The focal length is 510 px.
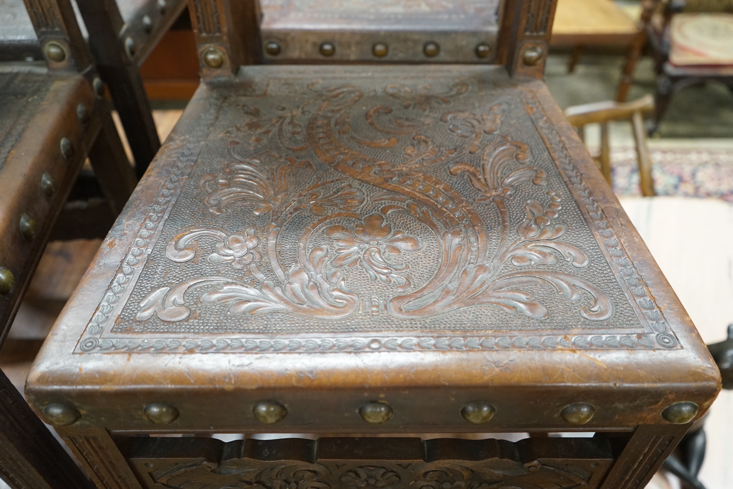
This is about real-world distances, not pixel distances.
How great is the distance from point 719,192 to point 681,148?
319mm

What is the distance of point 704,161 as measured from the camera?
2.04 meters

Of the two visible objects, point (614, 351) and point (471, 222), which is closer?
point (614, 351)

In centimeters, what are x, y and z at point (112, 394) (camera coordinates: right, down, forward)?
(-24, 14, 49)

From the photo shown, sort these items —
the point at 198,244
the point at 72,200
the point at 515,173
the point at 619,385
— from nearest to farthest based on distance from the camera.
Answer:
the point at 619,385 < the point at 198,244 < the point at 515,173 < the point at 72,200

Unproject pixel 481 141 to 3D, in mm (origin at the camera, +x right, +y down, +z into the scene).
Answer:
(175, -156, 776)

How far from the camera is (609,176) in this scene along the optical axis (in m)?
1.49

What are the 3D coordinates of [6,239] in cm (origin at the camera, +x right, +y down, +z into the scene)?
(-44, -1, 63)

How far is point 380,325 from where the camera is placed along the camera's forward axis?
1.73ft

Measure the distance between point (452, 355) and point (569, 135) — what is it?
0.45 meters

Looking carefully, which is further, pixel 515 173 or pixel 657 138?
pixel 657 138

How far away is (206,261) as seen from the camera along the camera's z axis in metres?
0.59

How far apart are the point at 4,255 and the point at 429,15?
885 mm

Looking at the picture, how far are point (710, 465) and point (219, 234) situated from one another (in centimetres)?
91

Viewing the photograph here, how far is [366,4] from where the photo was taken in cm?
112

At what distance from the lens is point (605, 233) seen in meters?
0.62

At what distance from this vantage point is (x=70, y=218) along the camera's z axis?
121 cm

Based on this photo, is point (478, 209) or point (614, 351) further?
point (478, 209)

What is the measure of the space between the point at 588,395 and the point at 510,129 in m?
0.45

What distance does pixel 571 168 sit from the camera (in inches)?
28.3

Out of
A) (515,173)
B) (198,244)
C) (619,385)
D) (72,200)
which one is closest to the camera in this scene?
(619,385)

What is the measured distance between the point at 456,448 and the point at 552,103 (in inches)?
22.4

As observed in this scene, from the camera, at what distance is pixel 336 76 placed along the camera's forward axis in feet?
3.04
